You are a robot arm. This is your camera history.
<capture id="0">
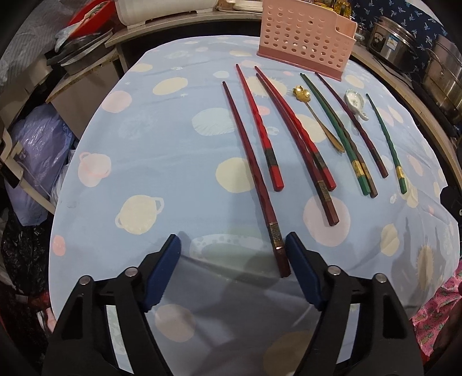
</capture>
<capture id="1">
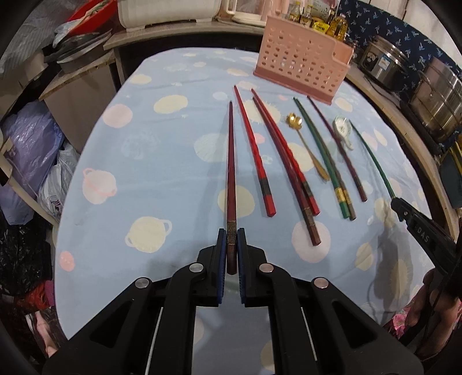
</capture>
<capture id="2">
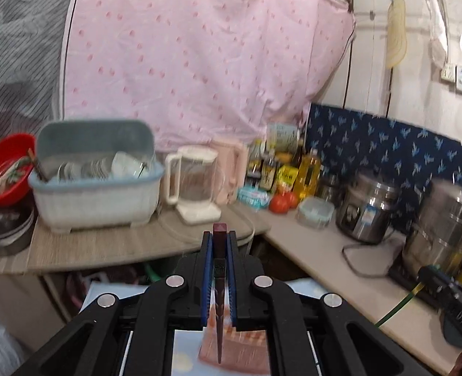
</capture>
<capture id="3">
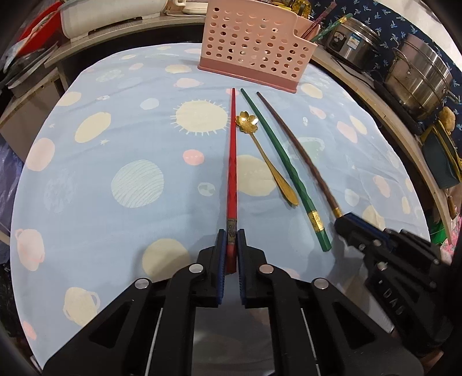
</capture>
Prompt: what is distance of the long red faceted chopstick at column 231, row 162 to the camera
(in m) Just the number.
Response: 0.162

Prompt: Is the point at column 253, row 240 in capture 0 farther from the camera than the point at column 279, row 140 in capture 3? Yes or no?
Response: No.

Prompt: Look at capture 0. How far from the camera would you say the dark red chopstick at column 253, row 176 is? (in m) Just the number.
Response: 0.147

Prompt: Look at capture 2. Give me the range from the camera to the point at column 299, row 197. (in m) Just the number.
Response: 1.036

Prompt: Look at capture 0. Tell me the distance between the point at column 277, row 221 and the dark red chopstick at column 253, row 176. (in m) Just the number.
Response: 0.042

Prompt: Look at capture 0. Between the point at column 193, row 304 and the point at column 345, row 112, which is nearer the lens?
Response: point at column 193, row 304

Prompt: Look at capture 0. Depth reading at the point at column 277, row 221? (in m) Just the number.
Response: 0.129

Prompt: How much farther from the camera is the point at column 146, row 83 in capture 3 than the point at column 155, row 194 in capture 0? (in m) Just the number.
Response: 0.076

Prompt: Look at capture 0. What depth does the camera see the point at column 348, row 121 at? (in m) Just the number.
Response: 0.197

